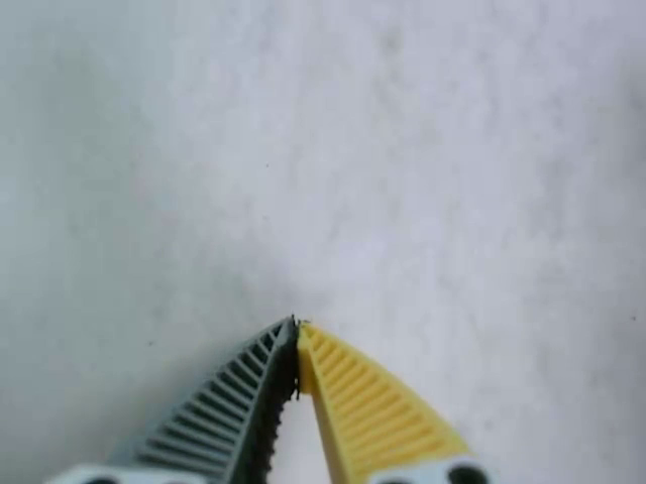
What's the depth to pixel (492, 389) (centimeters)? Approximately 14.2 centimeters.
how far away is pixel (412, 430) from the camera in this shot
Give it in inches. Approximately 3.5 inches.
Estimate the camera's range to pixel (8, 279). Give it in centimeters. Approximately 15.1 centimeters.
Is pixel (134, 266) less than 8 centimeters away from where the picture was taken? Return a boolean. False
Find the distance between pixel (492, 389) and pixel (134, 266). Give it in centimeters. Approximately 12.1 centimeters.
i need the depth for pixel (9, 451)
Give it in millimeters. Approximately 140 millimeters.
